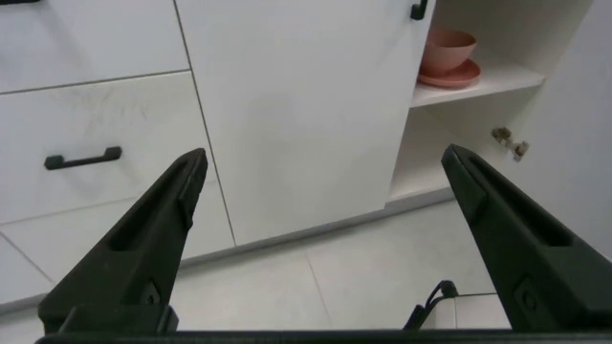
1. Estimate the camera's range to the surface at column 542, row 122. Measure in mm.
around 744 mm
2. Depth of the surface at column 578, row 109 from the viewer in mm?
around 674 mm
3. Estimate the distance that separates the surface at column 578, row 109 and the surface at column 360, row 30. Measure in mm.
around 552 mm
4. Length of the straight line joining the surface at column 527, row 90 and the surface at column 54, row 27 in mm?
around 932 mm
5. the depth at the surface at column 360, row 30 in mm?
around 481 mm
